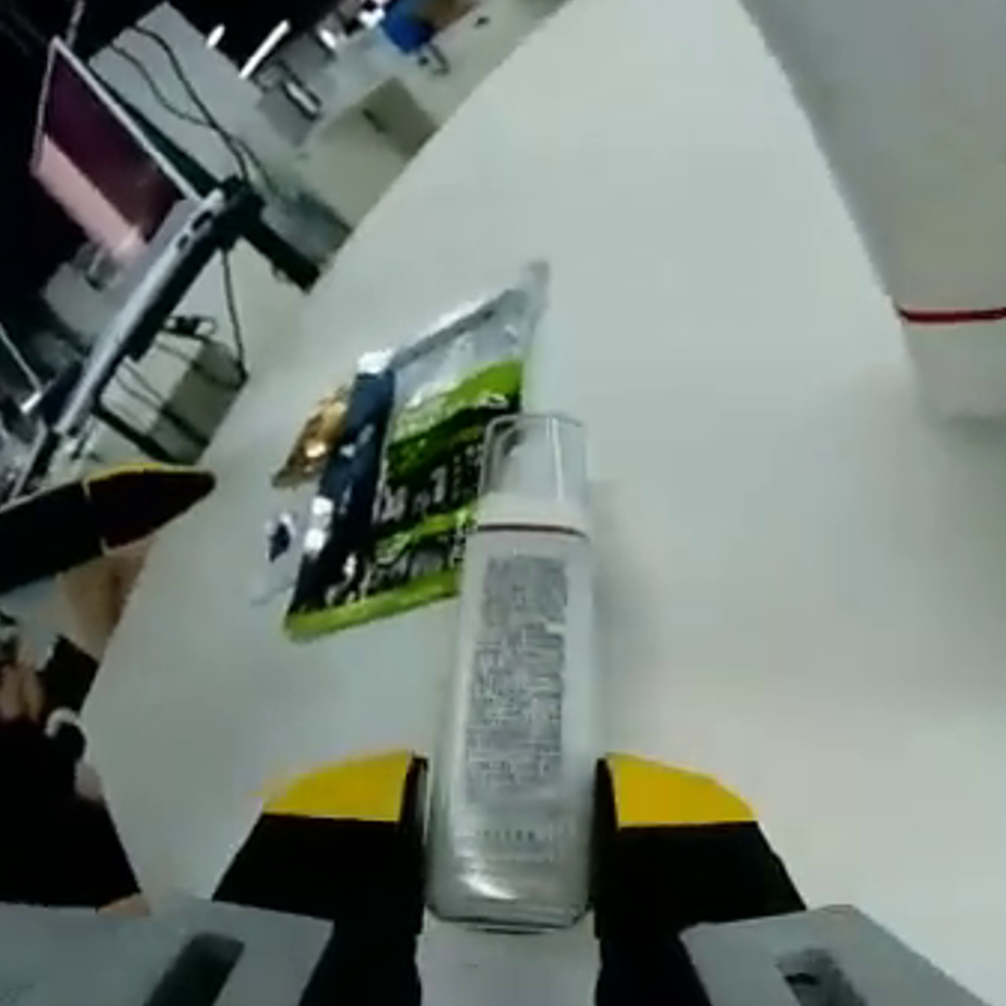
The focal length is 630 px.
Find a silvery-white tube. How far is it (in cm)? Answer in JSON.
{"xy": [514, 774], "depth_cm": 9.6}
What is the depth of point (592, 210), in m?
0.282
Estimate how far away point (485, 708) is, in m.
0.105
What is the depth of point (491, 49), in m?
2.167
